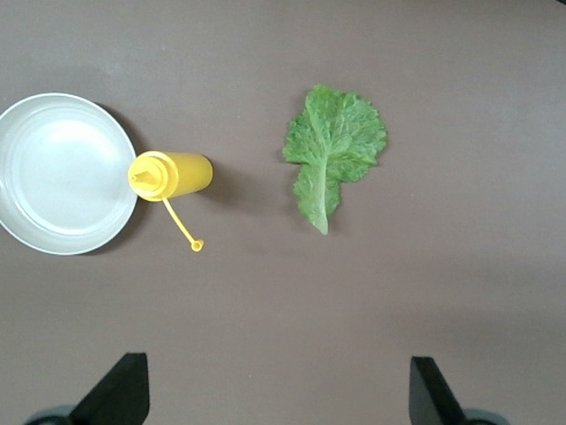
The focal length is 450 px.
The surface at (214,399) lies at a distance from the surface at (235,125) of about 363 mm.
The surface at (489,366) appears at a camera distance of 563 mm.
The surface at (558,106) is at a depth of 514 mm.
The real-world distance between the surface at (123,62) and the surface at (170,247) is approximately 238 mm.
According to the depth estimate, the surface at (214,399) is 608 mm from the camera.
